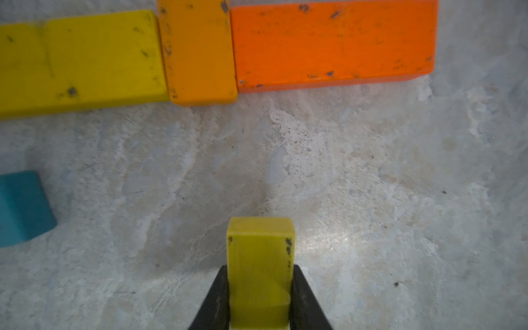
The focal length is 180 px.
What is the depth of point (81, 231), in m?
0.10
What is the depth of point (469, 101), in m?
0.10
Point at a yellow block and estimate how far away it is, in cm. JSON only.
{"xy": [80, 60], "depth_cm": 7.1}
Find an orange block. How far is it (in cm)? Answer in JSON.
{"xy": [332, 42], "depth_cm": 7.7}
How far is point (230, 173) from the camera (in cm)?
9.7
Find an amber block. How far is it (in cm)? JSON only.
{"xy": [199, 51], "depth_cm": 7.4}
